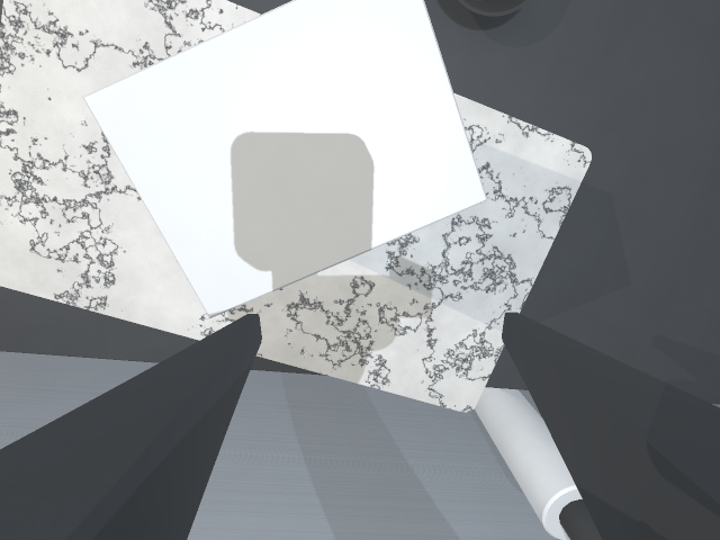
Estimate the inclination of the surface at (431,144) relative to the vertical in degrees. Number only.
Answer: 90
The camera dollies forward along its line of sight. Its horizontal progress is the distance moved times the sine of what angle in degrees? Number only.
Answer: 15
